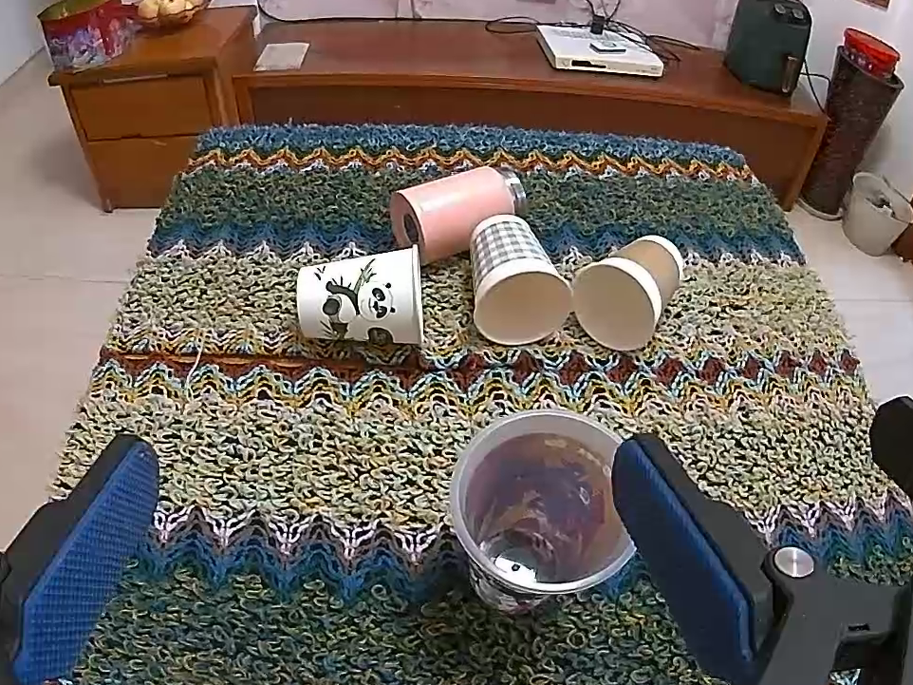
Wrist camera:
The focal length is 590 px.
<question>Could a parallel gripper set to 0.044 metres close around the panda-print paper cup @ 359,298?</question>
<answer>no</answer>
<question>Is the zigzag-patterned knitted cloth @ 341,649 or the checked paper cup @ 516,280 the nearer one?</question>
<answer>zigzag-patterned knitted cloth</answer>
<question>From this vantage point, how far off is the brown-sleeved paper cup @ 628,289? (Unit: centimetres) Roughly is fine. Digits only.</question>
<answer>40</answer>
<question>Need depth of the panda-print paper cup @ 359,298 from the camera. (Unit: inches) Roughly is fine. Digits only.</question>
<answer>16</answer>
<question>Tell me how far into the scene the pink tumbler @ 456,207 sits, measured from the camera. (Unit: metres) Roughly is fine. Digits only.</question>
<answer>0.47</answer>
